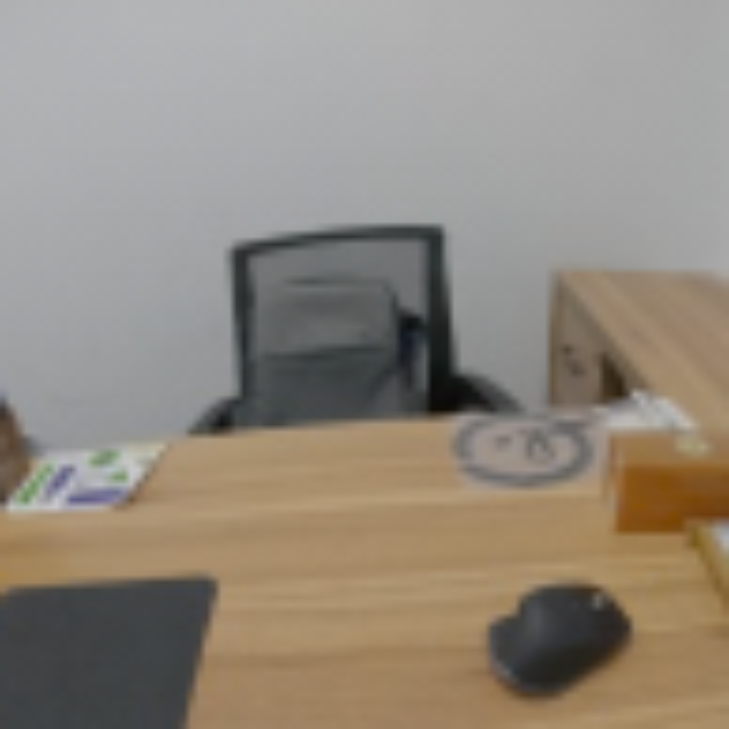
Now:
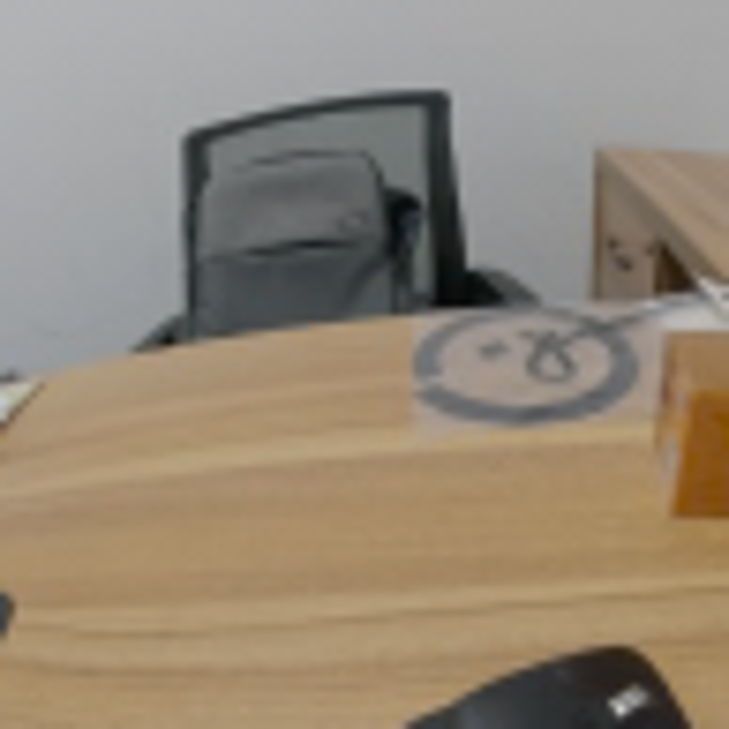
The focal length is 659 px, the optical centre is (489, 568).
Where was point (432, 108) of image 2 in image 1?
[432, 242]
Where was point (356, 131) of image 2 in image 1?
[372, 258]
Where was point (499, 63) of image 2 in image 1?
[474, 187]
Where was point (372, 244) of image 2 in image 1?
[388, 354]
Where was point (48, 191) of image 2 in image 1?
[74, 272]
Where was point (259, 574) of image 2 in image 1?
[391, 563]
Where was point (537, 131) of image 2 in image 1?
[503, 247]
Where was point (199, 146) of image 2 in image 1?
[243, 259]
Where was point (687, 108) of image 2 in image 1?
[629, 225]
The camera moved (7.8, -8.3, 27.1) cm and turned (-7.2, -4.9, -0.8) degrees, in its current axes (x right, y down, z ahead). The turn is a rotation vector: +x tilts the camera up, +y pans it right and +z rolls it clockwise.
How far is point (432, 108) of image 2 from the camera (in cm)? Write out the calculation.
Match in image 1: (432, 242)
Lens distortion: too large to triangulate
Estimated depth ≈ 81.8 cm
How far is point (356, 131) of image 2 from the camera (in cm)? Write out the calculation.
Match in image 1: (372, 258)
Lens distortion: too large to triangulate
Estimated depth ≈ 82.0 cm
